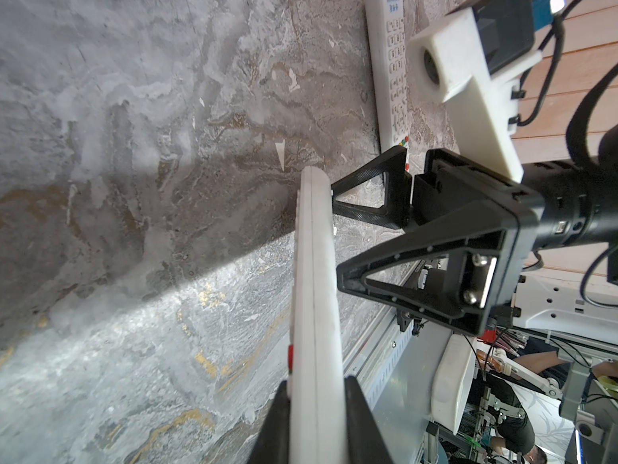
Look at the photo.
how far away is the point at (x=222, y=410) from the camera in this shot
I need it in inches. 7.1 inches.
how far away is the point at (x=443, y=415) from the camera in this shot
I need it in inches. 26.2 inches.
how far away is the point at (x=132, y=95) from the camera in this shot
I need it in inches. 4.9 inches.
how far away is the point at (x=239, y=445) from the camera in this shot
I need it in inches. 7.6 inches.
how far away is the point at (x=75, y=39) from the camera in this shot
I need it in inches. 4.2 inches.
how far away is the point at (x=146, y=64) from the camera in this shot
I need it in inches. 5.0 inches.
